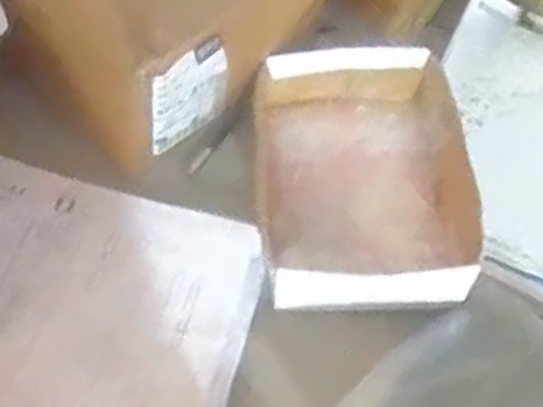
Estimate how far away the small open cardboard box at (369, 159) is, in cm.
61.4
